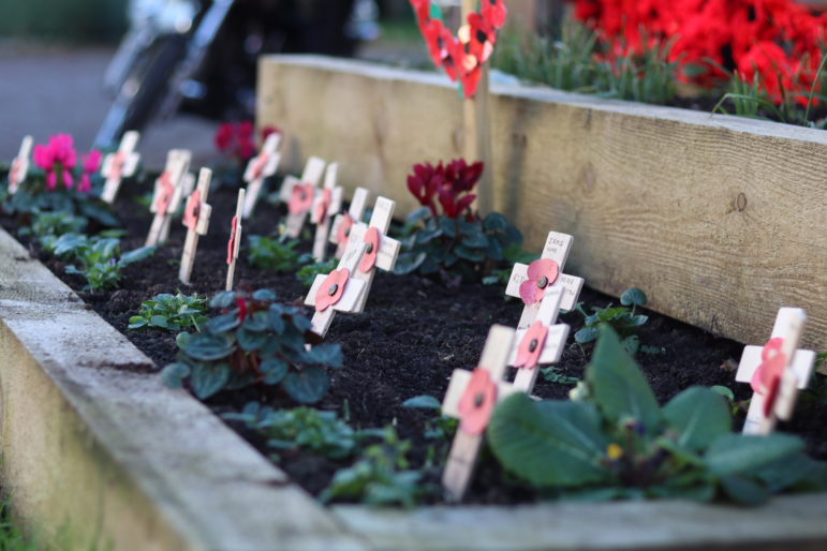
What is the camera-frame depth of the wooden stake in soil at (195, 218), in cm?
298.0
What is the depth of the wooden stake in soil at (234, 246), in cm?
247.1
